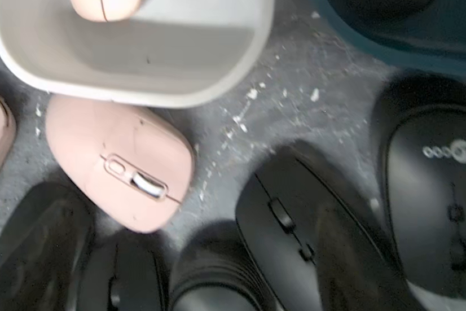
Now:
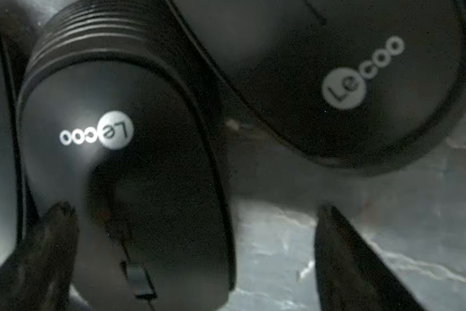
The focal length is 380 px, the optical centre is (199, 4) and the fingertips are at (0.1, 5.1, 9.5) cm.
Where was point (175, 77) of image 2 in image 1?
[254, 299]
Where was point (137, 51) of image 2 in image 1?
[235, 282]
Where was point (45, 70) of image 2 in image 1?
[186, 287]
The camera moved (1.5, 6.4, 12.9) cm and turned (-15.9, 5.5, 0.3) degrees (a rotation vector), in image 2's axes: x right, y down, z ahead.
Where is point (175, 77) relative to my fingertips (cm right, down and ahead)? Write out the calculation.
In image 1: (254, 299)
Lens distortion: small, but non-square pixels can throw off triangulation
Depth ≈ 10.1 cm
Right of the camera = (x − centre x) × depth ÷ focal length = (175 − 199) × 10.1 ÷ 380 = -0.6 cm
Down from the camera = (y − centre y) × depth ÷ focal length = (77 − 4) × 10.1 ÷ 380 = 1.9 cm
From the fingertips = (right, down, depth) − fingertips = (-0.6, 1.9, 10.1) − (0.1, 5.1, 9.5) = (-0.7, -3.2, 0.6) cm
Between the fingers? no
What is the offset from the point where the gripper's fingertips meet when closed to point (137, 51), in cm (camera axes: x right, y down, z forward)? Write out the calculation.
In image 1: (235, 282)
Lens distortion: small, but non-square pixels can throw off triangulation
Depth ≈ 10.1 cm
Right of the camera = (x − centre x) × depth ÷ focal length = (137 − 199) × 10.1 ÷ 380 = -1.6 cm
Down from the camera = (y − centre y) × depth ÷ focal length = (51 − 4) × 10.1 ÷ 380 = 1.2 cm
From the fingertips = (right, down, depth) − fingertips = (-1.6, 1.2, 10.1) − (0.1, 5.1, 9.5) = (-1.7, -3.9, 0.6) cm
Between the fingers? no
